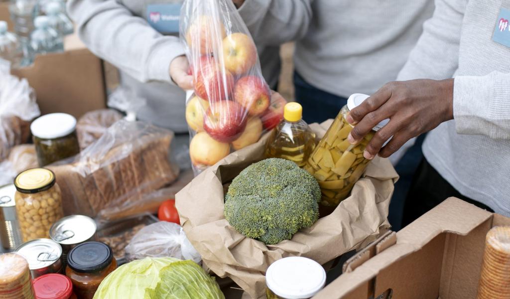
depth of the bread in plastic bag near (118,172)	1.49 meters
the brown paper bag near (304,242) z distance from camera	1.11 meters
the surface at (249,150) / the brown paper bag near (304,242) distance	0.21 meters
the bread in plastic bag near (118,172) → the cardboard box near (67,81) length	0.39 meters
sensor-to-bottle of olive oil near (292,137) distance	1.23 meters
the surface at (349,153) range from camera	1.15 meters
depth at the white plastic lid near (295,277)	1.02 meters
